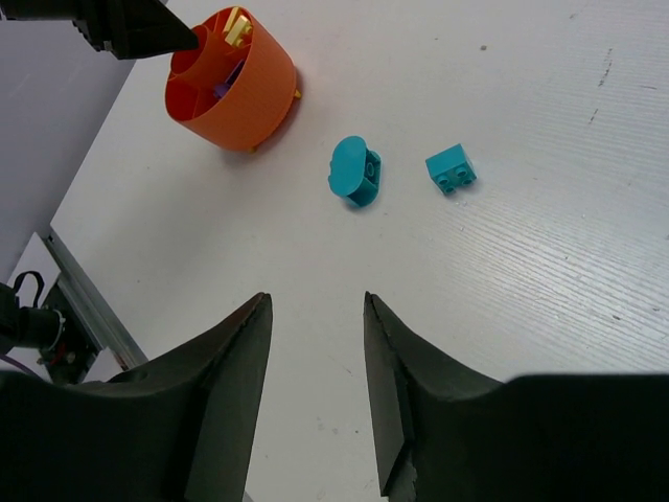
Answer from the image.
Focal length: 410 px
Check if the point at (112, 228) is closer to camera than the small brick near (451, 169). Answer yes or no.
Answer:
no
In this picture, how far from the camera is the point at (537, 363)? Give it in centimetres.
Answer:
About 28.9 centimetres.
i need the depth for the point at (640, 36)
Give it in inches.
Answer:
About 12.2 inches.
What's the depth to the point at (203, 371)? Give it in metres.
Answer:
The camera is 0.078 metres from the point at (203, 371).
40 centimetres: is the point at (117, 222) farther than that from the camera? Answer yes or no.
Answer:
yes
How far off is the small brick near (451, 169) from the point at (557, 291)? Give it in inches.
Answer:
About 4.9 inches.
